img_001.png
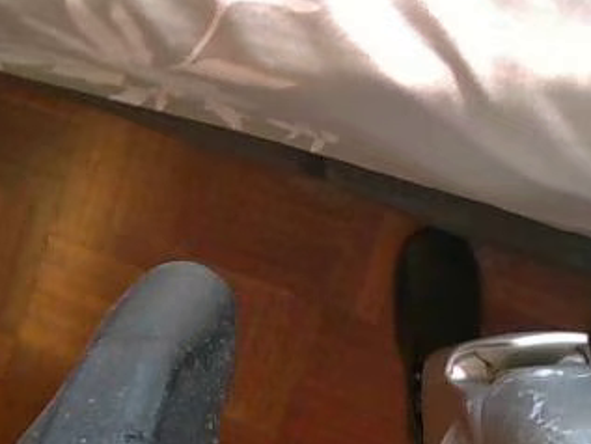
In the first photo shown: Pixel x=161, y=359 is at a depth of 74 mm.
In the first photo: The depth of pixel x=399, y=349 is 698 mm.
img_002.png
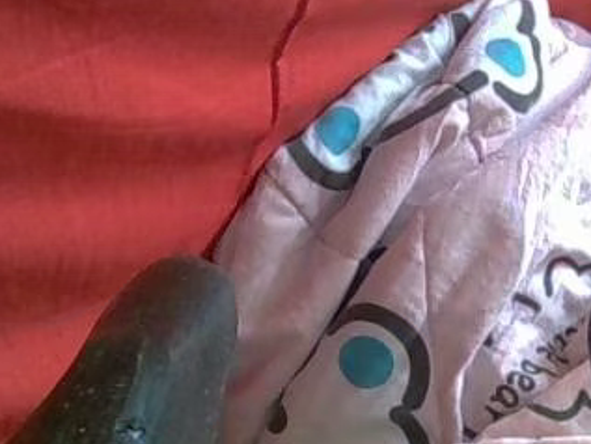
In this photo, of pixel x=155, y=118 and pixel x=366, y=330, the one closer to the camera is pixel x=155, y=118.
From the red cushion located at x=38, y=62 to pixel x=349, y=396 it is 234 mm.
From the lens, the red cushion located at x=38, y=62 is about 189 mm away.
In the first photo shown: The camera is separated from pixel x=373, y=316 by 702 mm.
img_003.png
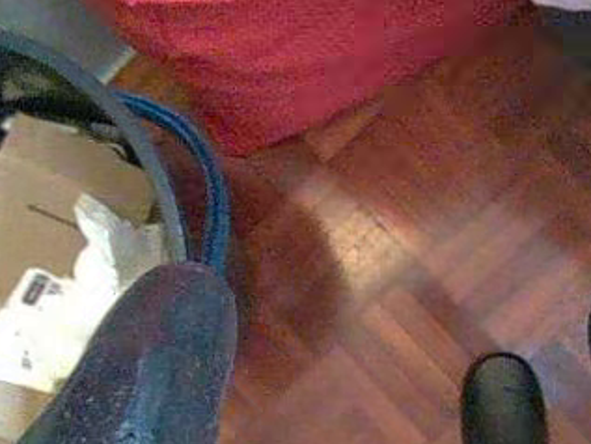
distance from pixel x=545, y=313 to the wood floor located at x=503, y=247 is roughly 68 mm
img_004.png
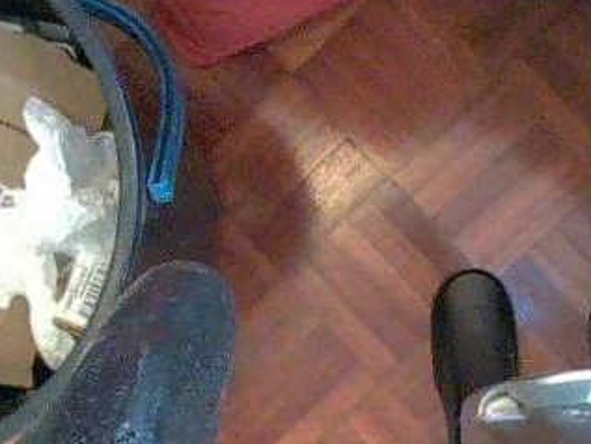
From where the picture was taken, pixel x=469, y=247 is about 634 mm away.
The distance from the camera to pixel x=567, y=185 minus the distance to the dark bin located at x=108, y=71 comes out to 230 mm.
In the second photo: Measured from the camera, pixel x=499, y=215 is 363 mm away.
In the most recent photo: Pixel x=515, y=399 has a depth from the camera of 305 mm.
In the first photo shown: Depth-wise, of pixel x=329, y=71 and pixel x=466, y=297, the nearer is pixel x=329, y=71.
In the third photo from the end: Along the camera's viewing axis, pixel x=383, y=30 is 352 mm out.
